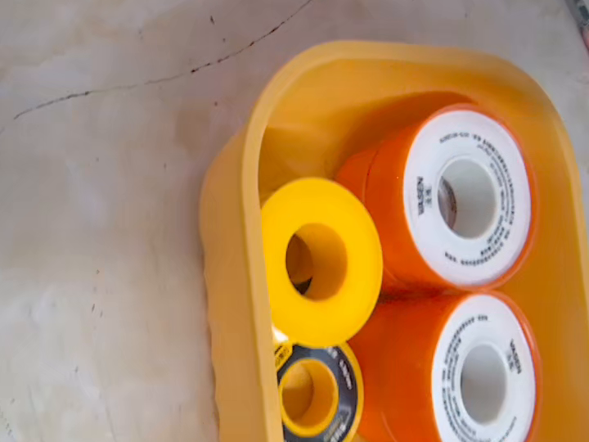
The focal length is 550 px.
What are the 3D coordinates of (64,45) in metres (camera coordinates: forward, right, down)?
(0.206, -0.089, -0.063)

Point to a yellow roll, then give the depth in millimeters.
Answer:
(321, 259), 216 millimeters

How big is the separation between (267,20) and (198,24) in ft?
0.116

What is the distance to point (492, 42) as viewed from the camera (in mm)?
345

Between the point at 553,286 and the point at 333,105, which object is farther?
the point at 553,286

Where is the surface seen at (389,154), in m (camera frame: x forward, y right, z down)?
(0.231, 0.035, -0.023)

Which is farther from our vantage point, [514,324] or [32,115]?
[514,324]

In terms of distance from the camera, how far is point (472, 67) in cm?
23.1

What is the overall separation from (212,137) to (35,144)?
0.240ft

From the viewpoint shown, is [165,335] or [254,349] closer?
[254,349]

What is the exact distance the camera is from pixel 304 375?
23.2 cm

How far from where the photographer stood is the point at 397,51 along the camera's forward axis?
20.9 cm

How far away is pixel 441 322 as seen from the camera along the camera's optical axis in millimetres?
222

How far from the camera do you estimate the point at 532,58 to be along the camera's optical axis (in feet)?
1.188

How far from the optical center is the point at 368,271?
213mm

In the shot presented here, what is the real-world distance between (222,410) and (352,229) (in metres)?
0.080

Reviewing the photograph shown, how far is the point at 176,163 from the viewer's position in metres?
0.225

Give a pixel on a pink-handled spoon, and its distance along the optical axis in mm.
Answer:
(588, 13), 389 mm

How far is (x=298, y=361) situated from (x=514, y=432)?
94mm
